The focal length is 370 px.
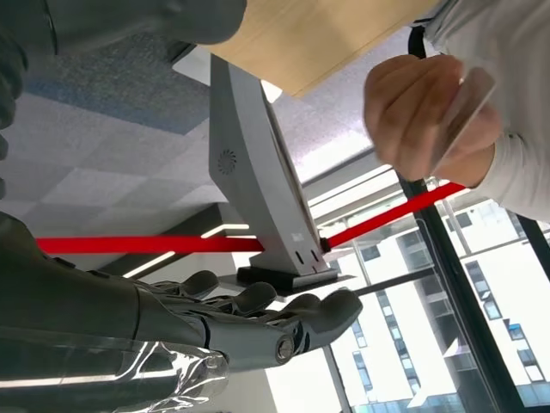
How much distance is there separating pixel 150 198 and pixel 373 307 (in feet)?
7.735

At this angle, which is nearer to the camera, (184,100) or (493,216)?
(184,100)

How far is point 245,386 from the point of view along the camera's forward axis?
3.068m

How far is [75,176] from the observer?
6.916ft

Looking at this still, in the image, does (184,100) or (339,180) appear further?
(339,180)

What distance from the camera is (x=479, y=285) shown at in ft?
10.362

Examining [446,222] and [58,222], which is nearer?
[58,222]

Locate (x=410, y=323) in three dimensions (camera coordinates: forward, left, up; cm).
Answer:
(347.8, -124.9, -109.0)

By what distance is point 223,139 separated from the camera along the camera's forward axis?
135.0 cm

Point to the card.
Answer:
(460, 105)

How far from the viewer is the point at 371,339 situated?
3.635 metres

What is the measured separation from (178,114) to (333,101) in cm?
95.7

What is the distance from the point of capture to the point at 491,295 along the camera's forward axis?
10.160ft

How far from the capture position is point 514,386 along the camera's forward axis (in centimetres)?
285.0

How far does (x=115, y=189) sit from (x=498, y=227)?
3.052 metres

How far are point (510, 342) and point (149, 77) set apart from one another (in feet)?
10.493

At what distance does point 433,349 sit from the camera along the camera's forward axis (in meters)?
3.351

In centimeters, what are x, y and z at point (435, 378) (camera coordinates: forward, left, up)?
(331.2, -141.3, -151.9)
